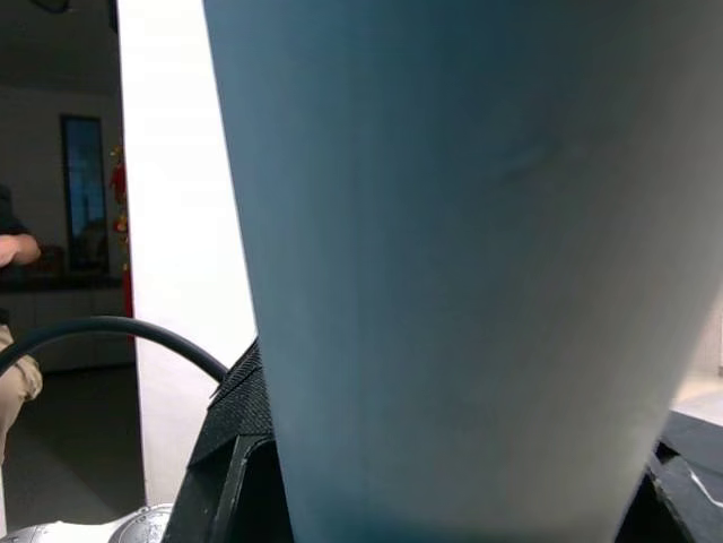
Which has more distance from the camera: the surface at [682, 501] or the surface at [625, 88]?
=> The surface at [682, 501].
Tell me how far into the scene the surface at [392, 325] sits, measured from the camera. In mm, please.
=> 47mm.
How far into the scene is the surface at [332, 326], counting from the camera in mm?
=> 50mm.
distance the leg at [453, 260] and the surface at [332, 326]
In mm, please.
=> 15mm.
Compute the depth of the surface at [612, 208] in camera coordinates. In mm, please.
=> 41mm.
